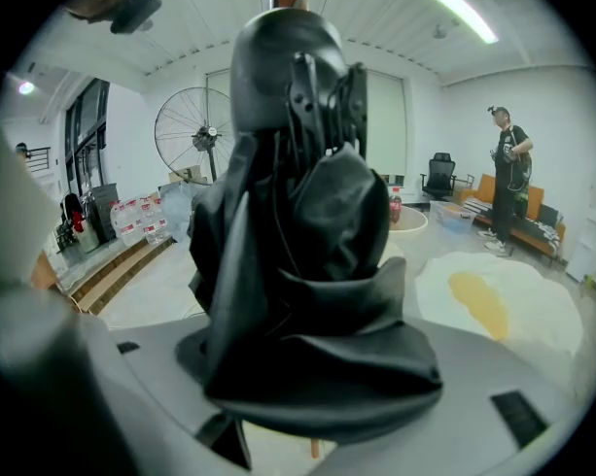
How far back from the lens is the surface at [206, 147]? 90cm
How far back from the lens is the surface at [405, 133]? 202cm
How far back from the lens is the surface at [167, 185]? 143cm
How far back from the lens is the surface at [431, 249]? 113cm
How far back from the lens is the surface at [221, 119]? 178cm
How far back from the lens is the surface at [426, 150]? 197cm
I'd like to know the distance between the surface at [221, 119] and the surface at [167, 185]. 134cm
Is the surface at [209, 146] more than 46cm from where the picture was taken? yep
